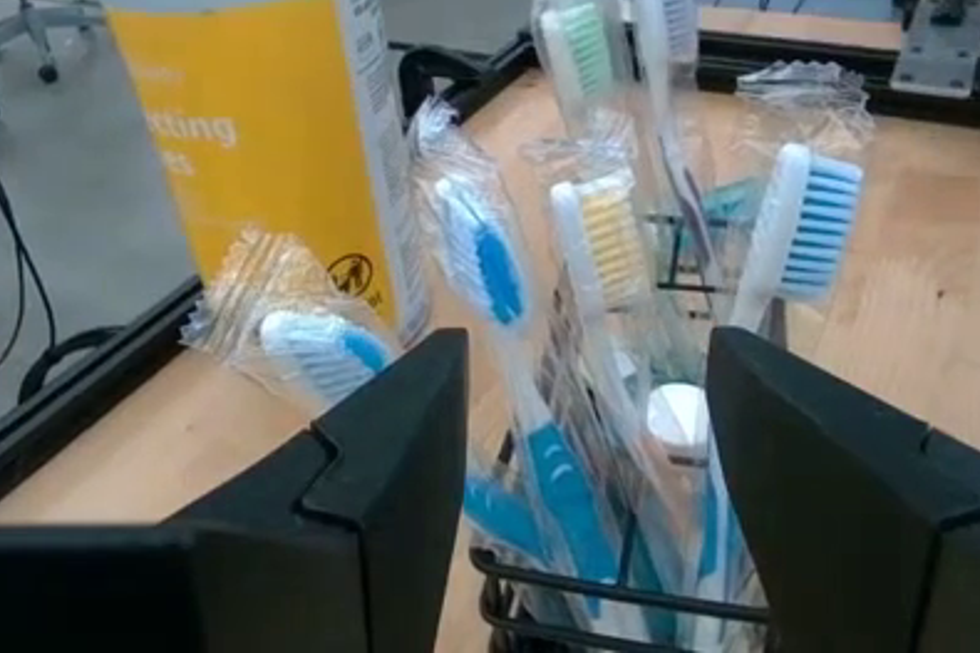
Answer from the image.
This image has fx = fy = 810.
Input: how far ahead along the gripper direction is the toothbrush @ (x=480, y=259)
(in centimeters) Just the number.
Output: 3.5
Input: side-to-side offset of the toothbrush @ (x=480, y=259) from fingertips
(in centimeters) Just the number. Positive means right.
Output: -1.6
